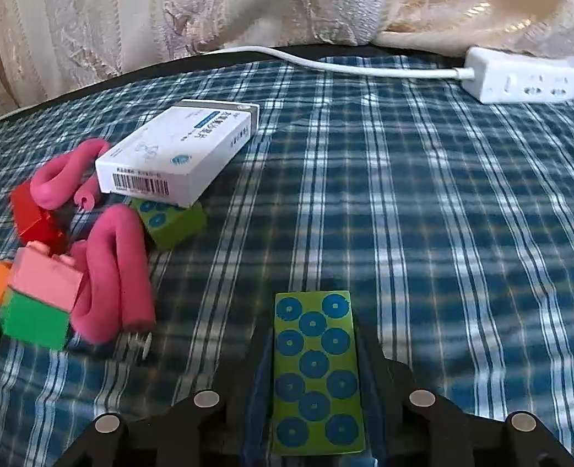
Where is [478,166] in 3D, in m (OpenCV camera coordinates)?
(0.119, -0.043, 0.186)

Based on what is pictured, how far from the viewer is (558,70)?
216 mm

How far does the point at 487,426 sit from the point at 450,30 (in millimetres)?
326

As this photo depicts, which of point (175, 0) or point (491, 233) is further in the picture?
point (175, 0)

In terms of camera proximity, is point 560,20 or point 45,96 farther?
point 45,96

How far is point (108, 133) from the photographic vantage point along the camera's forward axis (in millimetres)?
268

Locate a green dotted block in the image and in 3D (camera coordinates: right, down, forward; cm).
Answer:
(169, 217), at (-5.9, -0.8, 16.4)

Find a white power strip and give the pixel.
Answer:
[530,81]

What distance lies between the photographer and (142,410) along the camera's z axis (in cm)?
11.3

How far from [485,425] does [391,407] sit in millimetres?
25

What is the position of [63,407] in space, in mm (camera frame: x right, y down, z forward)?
(-105, 77, 115)

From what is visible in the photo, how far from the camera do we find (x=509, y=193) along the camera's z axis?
168 millimetres

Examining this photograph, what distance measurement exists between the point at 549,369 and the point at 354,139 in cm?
17.5

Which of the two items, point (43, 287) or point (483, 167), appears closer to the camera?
point (43, 287)

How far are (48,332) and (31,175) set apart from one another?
21.4cm

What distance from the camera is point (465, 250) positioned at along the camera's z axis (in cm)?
14.6

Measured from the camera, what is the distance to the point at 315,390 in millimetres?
101

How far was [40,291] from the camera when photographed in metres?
0.118

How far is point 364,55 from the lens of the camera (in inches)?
12.11
